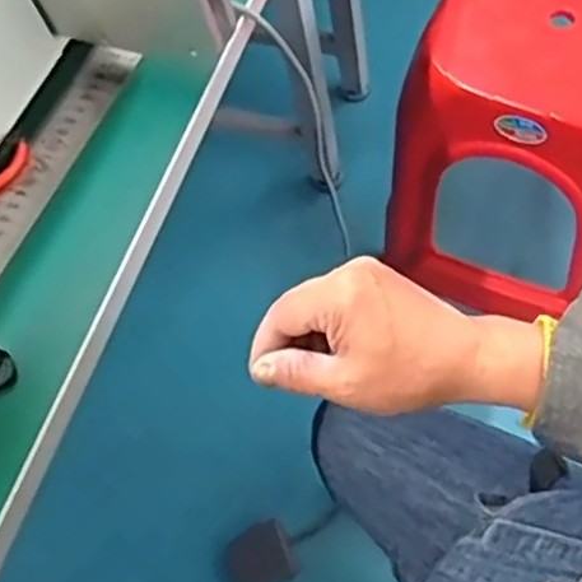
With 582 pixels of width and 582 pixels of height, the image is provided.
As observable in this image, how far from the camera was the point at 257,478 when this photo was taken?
115.8 centimetres

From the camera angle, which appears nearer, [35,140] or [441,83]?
[35,140]

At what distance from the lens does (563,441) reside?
370 mm

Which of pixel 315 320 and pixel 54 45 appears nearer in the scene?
pixel 315 320

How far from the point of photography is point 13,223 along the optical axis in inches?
20.71

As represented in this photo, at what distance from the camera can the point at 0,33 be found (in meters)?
0.522

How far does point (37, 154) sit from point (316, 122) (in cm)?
84.4

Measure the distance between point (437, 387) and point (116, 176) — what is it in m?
0.300

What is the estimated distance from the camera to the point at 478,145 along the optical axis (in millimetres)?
924

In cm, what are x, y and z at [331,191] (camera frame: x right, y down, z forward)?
(7.5, -17.6, 142.0)

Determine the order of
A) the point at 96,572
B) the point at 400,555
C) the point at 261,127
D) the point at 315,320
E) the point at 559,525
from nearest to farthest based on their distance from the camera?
the point at 559,525 → the point at 315,320 → the point at 400,555 → the point at 96,572 → the point at 261,127

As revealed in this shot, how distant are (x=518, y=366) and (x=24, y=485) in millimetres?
268

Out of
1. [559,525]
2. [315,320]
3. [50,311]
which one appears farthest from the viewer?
[50,311]

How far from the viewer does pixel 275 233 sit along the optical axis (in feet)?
4.511

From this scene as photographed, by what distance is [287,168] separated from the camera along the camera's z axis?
1373 mm

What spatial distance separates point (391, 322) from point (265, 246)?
1.001 m

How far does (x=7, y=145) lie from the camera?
54.2 centimetres

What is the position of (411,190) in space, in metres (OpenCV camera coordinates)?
(0.164, -0.136, 1.069)

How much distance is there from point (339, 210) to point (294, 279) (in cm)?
14.9

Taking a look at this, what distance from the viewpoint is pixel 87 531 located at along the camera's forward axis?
3.634 ft

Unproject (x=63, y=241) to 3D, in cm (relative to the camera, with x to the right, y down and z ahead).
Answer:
(-14.6, -3.3, 55.9)

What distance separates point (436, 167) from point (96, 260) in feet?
1.888

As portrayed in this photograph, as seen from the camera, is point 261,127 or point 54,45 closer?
point 54,45
